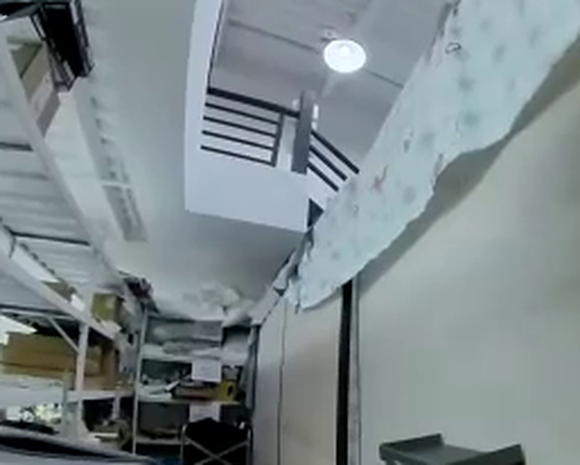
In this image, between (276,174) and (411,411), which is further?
(276,174)

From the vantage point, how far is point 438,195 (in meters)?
0.55

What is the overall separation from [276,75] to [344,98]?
97.1cm

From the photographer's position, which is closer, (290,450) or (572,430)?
(572,430)

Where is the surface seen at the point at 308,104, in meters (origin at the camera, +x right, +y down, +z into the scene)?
(0.154, -1.400, 3.827)

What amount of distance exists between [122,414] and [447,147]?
3.65 m

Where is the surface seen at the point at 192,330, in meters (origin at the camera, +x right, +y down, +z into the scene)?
(-1.016, 0.956, 3.495)

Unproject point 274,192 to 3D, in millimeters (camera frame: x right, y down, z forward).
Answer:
(-144, -351, 3181)

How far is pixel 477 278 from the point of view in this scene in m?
0.39

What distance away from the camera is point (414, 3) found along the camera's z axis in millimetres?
3703

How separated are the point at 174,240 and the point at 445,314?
10.858ft

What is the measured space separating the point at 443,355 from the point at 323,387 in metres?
0.67

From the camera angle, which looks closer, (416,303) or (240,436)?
(416,303)

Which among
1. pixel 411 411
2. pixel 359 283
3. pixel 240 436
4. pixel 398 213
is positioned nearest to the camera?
pixel 411 411

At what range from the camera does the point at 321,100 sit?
440.0 cm

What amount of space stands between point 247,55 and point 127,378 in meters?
4.09

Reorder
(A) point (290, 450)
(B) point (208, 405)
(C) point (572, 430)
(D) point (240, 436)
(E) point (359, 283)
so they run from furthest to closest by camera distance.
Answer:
(B) point (208, 405) > (D) point (240, 436) > (A) point (290, 450) > (E) point (359, 283) > (C) point (572, 430)

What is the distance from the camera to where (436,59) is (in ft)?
2.04

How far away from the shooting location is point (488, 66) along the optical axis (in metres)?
0.43

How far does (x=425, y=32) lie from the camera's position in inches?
152.47

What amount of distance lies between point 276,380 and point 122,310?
1.78 meters

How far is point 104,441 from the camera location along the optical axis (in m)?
2.38

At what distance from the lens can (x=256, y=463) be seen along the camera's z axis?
2154 millimetres
